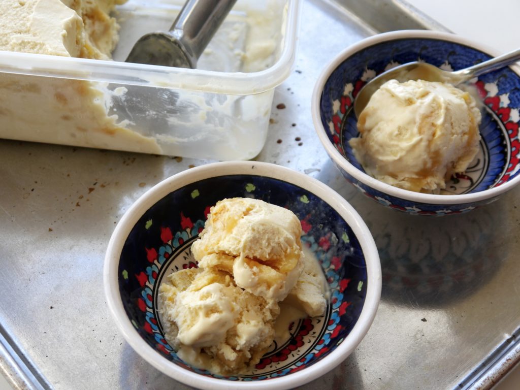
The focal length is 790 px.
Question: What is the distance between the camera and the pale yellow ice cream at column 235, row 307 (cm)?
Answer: approx. 31.9 cm

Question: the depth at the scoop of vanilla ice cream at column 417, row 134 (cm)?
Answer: approx. 39.1 cm

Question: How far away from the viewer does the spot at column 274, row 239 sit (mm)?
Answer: approx. 325 mm

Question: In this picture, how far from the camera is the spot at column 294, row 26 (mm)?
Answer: approx. 397 mm

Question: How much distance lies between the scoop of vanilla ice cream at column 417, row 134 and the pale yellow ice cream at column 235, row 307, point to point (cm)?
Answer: approx. 13.7 cm

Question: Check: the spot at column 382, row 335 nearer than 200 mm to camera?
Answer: no

